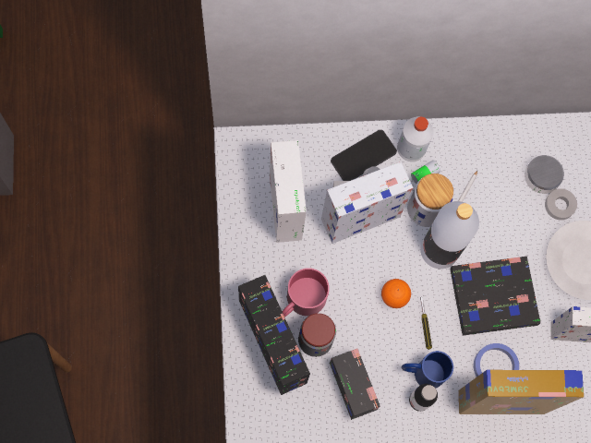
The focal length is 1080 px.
Is the bottle at column 450, row 234 less than 0.93 m out from the lens? Answer in JSON.
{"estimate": false}

How far is the screwdriver at column 426, row 327 from me, looking through this camera? In metres, please. Roughly is fine. Answer in JSON.
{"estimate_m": 2.4}

What's the distance to the box at column 572, row 325 from the camera position? In metres, please. Roughly is fine. Answer in JSON.
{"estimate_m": 2.2}

What distance is point column 384, row 164 from the camera at? In metres, please. Roughly is fine. Answer in JSON.
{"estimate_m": 2.5}

What's the camera depth reading for point column 468, row 282? In metres, please. Roughly is fine. Answer in JSON.
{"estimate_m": 2.4}

Need to know how much deeper point column 377, row 109 is than point column 340, row 220. In metres, please. Roughly is fine. Answer in JSON.
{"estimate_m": 0.7}

Tell me the distance from the viewpoint to point column 292, row 293. In metres, please. Roughly is fine. Answer in JSON.
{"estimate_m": 2.4}

The bottle at column 450, row 234 is how far from the box at column 572, row 325? In metres, please. Roughly is fine. Answer in JSON.
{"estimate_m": 0.3}

